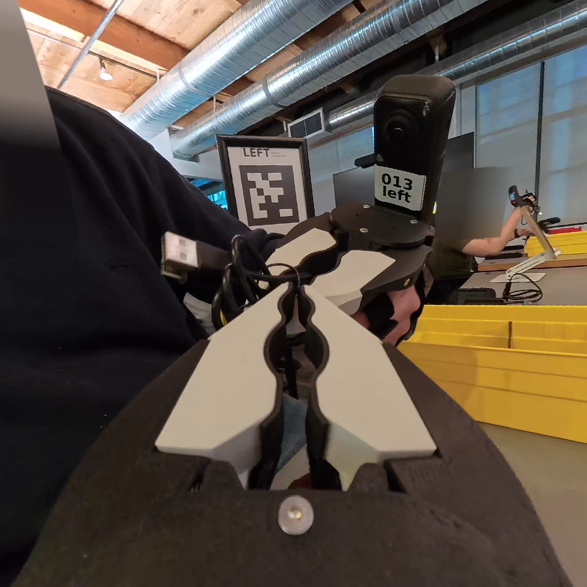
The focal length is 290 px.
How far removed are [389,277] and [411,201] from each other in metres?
0.082

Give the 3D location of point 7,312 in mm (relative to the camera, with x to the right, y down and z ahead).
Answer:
(-225, 16, 231)

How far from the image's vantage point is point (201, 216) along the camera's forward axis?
41.2 cm

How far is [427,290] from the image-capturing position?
2.121m

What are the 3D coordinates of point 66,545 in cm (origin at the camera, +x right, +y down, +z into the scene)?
(-3.8, 4.2, 4.6)

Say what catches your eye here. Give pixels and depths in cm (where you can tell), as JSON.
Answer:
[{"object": "tie", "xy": [297, 274]}, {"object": "plug", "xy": [180, 253], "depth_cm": 11.4}, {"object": "yellow plastic divided bin", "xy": [511, 381], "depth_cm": 31.3}]

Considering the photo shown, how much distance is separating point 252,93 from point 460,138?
8.145ft

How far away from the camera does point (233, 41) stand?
2.904 metres

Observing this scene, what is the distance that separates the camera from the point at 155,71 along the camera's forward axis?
3.845m

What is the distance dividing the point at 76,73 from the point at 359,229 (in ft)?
16.453

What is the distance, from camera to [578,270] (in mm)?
1281

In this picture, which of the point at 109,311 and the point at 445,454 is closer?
the point at 445,454

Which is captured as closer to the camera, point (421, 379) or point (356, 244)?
point (421, 379)

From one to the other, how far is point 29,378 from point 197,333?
18.0 cm

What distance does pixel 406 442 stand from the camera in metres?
0.063

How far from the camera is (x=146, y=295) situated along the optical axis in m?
0.313

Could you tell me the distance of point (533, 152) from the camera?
13.058ft

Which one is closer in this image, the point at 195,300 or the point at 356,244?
the point at 356,244
